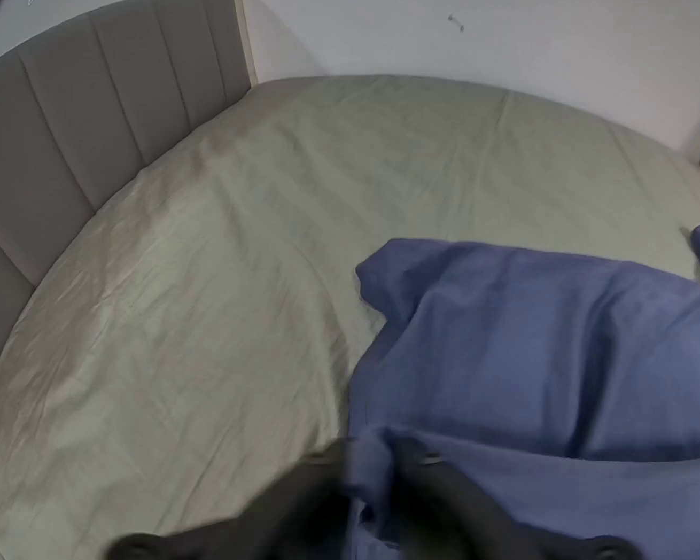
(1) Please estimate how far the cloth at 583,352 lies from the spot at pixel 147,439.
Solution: Around 309 millimeters, point to point.
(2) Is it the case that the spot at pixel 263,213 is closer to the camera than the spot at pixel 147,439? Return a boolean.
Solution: false
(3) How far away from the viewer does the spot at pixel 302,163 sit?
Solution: Its depth is about 378 millimeters.
